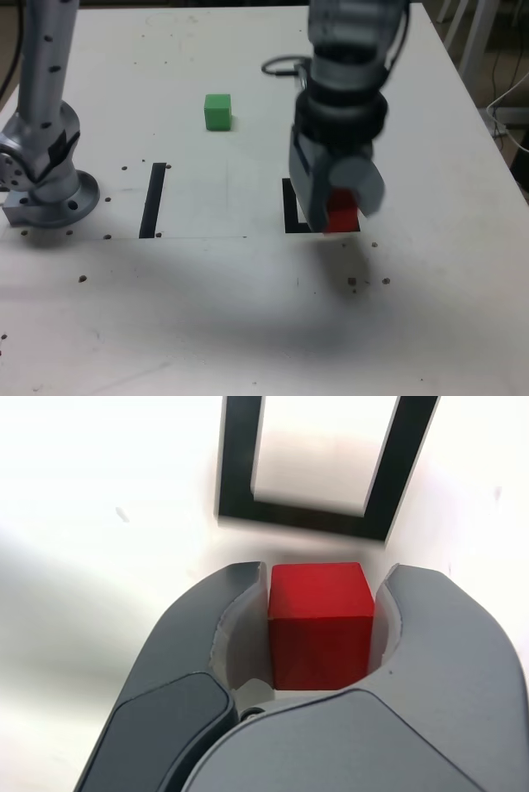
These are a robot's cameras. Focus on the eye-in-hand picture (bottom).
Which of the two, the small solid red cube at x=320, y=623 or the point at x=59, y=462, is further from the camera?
Looks like the point at x=59, y=462.

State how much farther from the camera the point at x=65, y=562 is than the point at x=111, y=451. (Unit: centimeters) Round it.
Depth difference is 3 cm.

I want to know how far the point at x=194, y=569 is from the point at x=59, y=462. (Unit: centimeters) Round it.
Around 9 cm.

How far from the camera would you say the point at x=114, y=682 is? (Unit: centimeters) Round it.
Maybe 26 cm.

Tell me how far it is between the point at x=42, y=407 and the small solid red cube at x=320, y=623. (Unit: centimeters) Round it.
I'd say 17 cm.

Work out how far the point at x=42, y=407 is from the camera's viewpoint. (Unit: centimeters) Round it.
Close to 16 cm.

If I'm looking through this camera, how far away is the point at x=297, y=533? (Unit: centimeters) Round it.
I'd estimate 19 cm.

